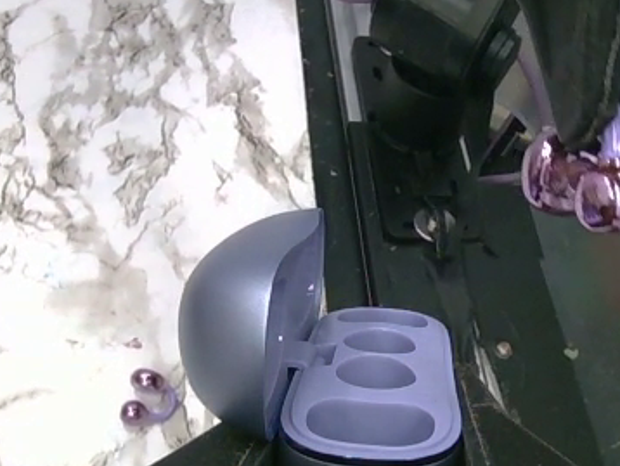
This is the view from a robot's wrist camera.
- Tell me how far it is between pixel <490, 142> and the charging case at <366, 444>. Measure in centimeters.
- 45.3 cm
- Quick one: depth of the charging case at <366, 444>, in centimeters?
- About 9.6 cm.
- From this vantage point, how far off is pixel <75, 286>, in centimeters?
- It's roughly 39.8 cm from the lens.
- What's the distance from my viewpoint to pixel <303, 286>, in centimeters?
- Maybe 11.6 cm.
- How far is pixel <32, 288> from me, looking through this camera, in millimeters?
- The depth is 393 mm.
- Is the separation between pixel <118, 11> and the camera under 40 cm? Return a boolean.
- false
